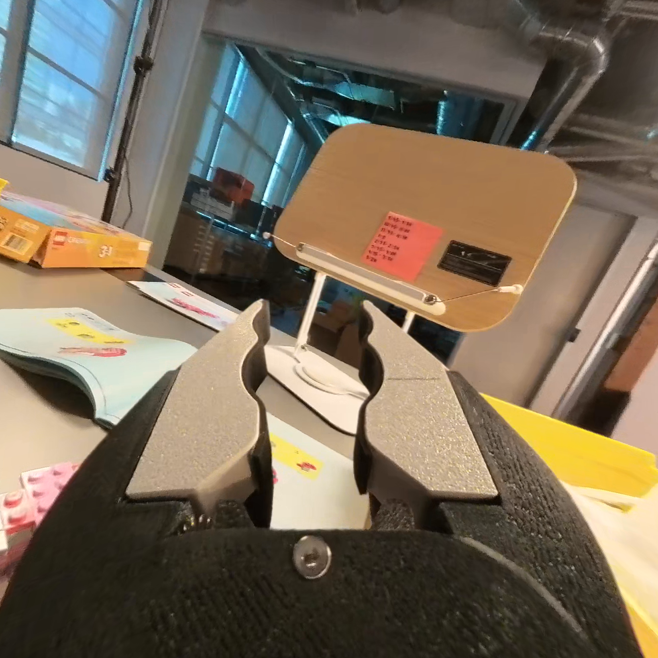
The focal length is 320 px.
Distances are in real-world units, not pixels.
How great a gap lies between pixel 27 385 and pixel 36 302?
17.6 centimetres

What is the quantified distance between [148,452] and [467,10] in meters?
3.34

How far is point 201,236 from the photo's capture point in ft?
12.26

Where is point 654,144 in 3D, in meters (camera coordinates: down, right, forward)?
(-1.335, 2.336, 2.474)

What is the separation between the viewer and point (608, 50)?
2.11 metres

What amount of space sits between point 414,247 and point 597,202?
159.78 inches

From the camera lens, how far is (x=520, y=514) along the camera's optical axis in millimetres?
61

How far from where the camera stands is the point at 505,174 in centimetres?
40.3

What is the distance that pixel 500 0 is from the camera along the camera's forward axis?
216.9 cm

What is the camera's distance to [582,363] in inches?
139.13

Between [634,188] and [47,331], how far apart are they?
4554 millimetres

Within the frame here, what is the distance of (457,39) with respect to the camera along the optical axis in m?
2.45

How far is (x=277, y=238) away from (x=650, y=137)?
3337 millimetres

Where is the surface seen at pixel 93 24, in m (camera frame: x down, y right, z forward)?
(-2.500, -1.945, 2.587)

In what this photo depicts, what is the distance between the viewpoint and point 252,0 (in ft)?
9.33

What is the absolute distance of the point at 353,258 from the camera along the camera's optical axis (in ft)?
1.43

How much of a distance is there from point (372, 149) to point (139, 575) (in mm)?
528

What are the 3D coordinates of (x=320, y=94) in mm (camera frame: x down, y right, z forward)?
(-2928, -133, 4068)
